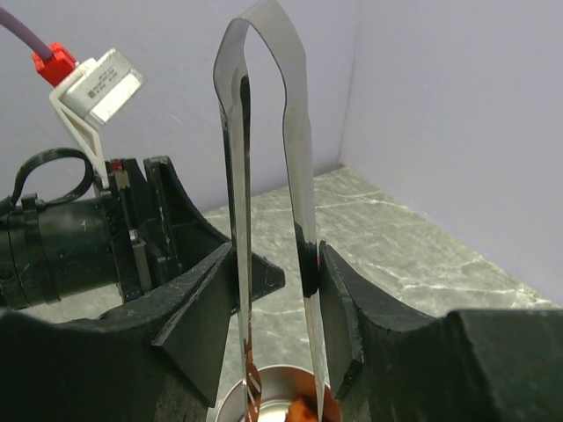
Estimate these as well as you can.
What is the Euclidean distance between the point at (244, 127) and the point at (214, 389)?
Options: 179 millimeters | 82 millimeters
82 millimeters
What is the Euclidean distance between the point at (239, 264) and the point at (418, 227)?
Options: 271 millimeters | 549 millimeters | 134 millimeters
549 millimeters
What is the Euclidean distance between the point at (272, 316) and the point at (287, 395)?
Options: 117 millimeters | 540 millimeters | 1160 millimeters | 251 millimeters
117 millimeters
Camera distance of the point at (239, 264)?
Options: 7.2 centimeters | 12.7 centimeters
12.7 centimeters
